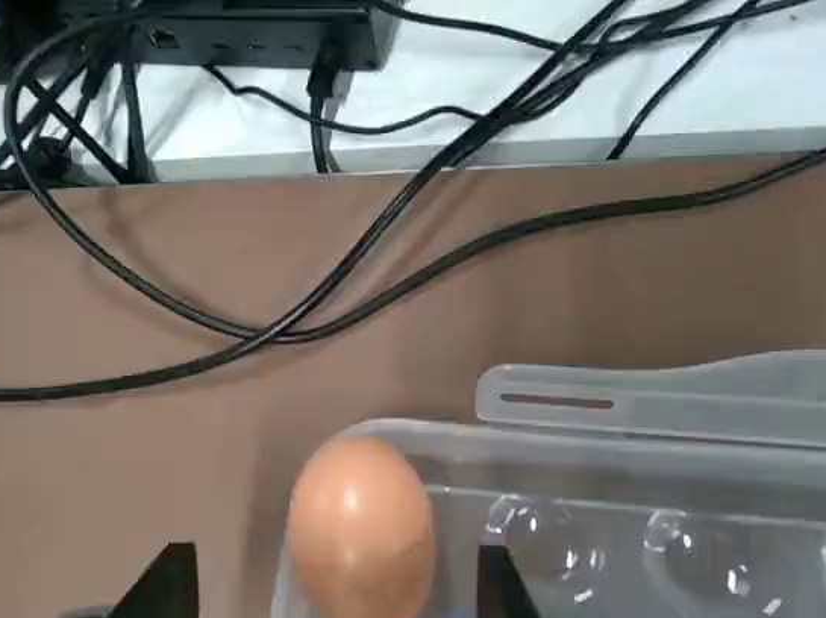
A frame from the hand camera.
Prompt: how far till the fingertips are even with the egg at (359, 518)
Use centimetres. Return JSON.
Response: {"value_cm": 0.8}

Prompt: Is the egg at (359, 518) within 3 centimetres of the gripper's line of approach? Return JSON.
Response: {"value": true}

